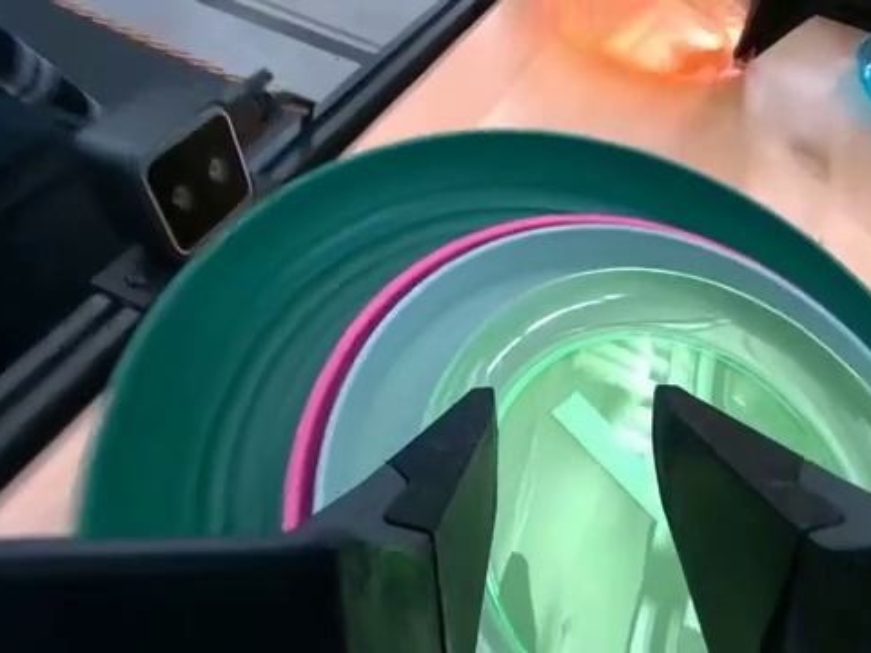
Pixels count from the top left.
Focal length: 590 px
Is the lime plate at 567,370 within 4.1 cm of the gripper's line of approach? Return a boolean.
True

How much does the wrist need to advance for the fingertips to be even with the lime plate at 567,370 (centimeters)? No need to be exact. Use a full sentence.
Projected onto the approach axis, the distance from the fingertips to the lime plate at 567,370 comes to 6 cm.

